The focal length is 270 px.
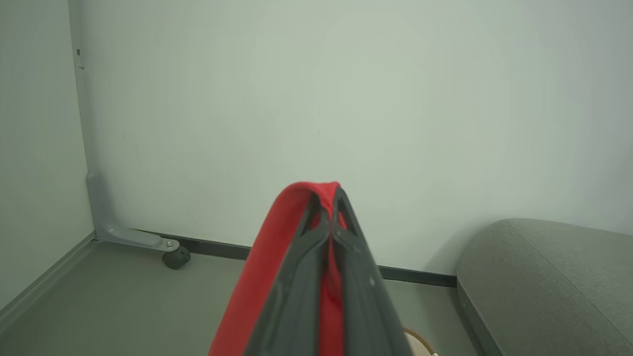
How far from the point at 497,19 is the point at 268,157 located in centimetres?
58.6

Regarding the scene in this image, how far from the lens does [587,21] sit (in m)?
0.528

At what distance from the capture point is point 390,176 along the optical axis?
687 mm

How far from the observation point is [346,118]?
626 mm

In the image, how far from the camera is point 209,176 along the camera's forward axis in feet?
2.249

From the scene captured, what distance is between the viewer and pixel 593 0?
51.1cm

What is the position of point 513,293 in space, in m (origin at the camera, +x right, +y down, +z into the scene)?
(0.438, 0.256, 0.554)

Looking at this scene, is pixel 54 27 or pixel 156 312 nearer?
pixel 54 27

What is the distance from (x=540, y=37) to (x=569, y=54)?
88mm

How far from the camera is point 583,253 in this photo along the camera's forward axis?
0.526 m

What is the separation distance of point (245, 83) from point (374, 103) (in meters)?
0.291

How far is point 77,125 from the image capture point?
22.84 inches

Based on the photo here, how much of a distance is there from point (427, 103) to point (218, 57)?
472 mm

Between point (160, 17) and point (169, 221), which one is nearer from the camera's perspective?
point (160, 17)

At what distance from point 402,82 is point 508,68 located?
0.242 meters

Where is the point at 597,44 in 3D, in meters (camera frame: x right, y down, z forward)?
(0.633, -0.304, 0.546)

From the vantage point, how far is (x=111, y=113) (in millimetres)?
618

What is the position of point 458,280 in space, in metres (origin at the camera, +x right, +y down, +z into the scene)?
(0.406, 0.294, 0.729)

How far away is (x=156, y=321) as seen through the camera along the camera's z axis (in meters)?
0.583

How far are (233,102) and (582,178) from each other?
943 millimetres

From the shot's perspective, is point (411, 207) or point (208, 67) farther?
point (411, 207)
